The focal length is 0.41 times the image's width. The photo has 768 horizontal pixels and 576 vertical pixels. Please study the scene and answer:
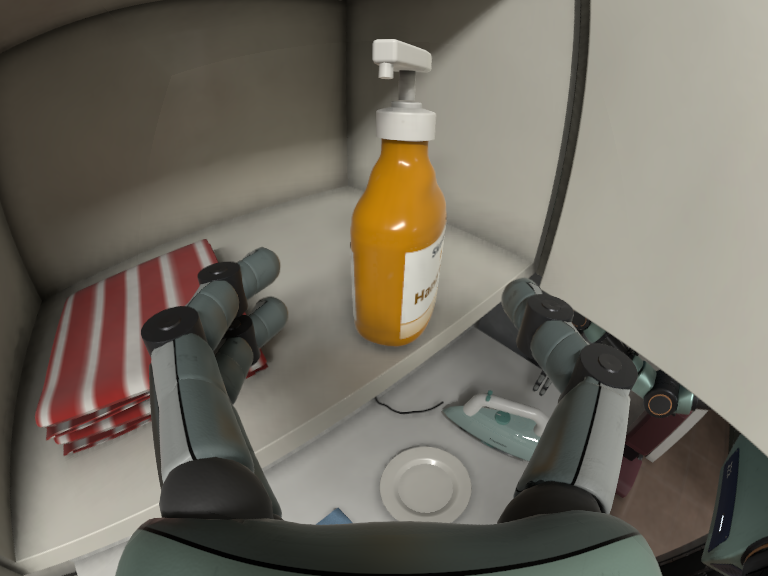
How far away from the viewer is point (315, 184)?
42.5 cm

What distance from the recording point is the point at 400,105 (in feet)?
0.45

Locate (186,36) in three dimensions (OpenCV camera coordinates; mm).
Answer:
(-211, -268, 211)

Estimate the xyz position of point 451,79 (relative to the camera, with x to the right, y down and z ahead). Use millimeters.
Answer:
(68, -209, 263)

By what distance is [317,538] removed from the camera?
0.094 feet

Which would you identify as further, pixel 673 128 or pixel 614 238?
pixel 614 238

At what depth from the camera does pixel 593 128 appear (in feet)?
0.58

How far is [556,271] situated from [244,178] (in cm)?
36.3

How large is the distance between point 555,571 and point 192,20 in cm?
43.1

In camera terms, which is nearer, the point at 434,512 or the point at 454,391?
the point at 434,512

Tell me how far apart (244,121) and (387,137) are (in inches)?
10.60

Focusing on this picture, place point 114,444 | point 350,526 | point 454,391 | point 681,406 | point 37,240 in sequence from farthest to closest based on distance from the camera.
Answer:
point 454,391 → point 681,406 → point 37,240 → point 114,444 → point 350,526

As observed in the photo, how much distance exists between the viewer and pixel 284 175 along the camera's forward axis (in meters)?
0.39

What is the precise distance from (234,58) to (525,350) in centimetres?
39.2

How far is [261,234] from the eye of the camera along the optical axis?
0.32 metres

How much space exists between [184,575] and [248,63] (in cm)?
41.2

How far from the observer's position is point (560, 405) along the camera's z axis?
67 mm

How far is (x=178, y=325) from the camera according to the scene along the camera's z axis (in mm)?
68

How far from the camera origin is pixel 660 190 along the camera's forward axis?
0.15 meters

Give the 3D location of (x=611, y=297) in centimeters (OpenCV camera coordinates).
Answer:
(18.7, 0.8, 21.2)

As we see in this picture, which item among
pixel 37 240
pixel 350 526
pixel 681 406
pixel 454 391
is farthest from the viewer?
pixel 454 391

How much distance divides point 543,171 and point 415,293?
17.6 cm
